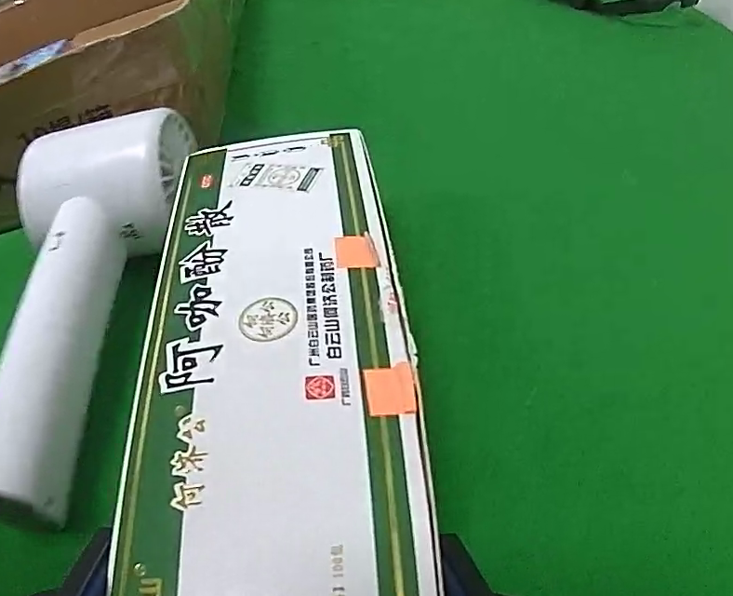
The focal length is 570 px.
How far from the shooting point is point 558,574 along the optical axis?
0.393 ft

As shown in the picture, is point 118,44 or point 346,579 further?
point 118,44

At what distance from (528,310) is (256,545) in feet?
0.380

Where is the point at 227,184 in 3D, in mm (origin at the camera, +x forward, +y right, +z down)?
(169, -41, -35)

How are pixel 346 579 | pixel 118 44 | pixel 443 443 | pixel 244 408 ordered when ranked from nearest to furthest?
pixel 346 579 < pixel 244 408 < pixel 443 443 < pixel 118 44

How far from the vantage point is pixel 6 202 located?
0.232 meters

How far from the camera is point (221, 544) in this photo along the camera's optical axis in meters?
0.097

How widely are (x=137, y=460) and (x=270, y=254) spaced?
0.208ft

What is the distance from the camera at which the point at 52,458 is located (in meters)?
0.128

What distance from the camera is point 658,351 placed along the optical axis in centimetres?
16.2

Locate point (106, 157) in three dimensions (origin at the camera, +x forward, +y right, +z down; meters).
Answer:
(0.175, -0.085, -0.050)

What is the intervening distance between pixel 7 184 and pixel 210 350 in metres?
0.174

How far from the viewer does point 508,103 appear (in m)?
0.275

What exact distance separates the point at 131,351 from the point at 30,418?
57 mm

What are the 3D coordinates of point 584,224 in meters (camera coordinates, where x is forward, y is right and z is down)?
(0.205, 0.083, -0.029)

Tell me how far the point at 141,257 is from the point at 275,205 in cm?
8.4

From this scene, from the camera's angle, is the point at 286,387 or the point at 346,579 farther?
the point at 286,387

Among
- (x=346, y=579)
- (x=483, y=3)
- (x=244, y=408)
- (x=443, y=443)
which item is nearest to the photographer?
(x=346, y=579)

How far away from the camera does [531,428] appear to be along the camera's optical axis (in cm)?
14.8

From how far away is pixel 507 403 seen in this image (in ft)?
0.509

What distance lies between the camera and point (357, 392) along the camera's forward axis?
0.399 feet

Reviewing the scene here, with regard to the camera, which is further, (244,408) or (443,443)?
(443,443)

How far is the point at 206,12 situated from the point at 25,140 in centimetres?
11.7
